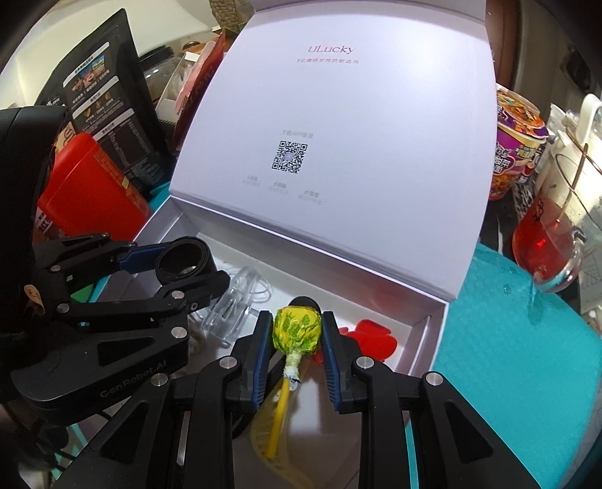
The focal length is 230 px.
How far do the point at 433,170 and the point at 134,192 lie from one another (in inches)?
11.37

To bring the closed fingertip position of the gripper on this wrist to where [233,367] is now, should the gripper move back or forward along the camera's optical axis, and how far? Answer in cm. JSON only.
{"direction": "back", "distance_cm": 5.8}

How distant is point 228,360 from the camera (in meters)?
0.07

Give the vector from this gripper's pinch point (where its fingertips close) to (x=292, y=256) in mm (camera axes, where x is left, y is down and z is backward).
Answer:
(3, -37, -19)

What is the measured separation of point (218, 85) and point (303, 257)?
0.536ft

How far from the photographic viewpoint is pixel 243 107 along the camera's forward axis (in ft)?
0.46

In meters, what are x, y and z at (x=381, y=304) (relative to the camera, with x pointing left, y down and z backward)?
(-0.054, 0.030, -0.138)

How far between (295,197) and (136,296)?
16.9 centimetres

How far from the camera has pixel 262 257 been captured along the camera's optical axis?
0.590 feet

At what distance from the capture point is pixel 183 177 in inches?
6.54

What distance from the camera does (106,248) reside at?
0.12 m

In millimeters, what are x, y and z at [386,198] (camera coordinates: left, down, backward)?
(-45, -29, -106)

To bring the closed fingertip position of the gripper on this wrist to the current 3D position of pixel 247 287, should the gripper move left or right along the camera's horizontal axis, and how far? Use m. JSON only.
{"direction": "left", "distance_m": 0.040}

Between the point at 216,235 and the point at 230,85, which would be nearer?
the point at 230,85

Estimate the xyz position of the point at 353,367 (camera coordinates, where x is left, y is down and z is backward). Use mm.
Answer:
(-21, 39, -74)

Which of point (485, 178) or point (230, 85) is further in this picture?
point (230, 85)

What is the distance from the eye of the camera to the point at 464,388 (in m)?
0.11

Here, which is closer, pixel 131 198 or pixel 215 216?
pixel 215 216

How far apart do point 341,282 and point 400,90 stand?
4.86 inches

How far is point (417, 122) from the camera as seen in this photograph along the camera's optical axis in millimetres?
95

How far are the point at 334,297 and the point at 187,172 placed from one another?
0.493 feet

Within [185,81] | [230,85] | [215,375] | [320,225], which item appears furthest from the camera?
[185,81]

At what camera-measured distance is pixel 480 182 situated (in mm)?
84

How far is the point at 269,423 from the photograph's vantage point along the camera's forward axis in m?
0.11

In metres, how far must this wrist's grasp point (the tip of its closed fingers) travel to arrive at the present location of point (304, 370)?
0.04

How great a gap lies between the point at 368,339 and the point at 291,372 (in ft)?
0.17

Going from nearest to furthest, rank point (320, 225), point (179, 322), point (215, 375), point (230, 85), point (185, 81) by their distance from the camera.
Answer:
point (215, 375)
point (179, 322)
point (320, 225)
point (230, 85)
point (185, 81)
